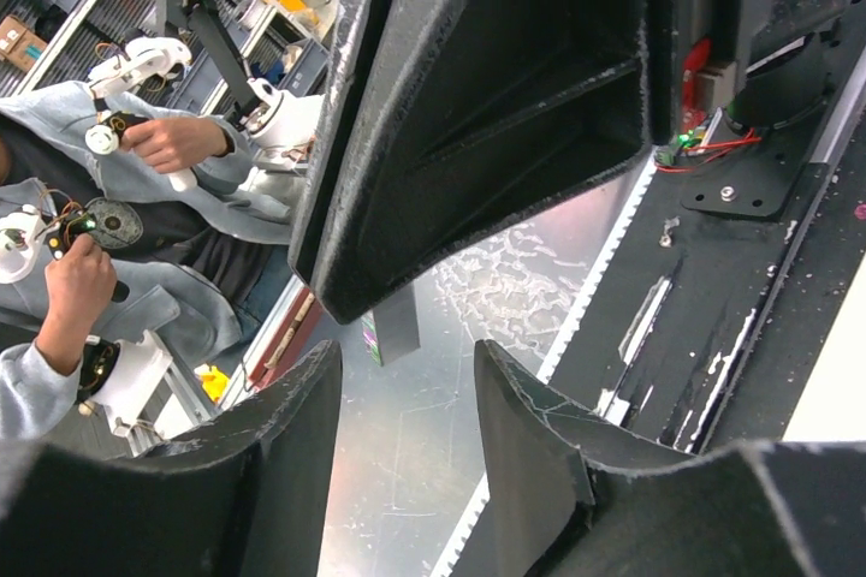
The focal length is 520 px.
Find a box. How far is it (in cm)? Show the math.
Pixel: (16, 45)
Endpoints: (5, 59), (29, 29)
Apparent span = √((29 - 5)² + (59 - 29)²) = 38 px
True span ≈ 19.7 cm
Depth = focal length · true span / apparent span = 520 · 19.7 / 38 = 269.6 cm
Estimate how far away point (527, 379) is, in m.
0.109
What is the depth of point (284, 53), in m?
3.216
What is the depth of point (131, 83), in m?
0.735
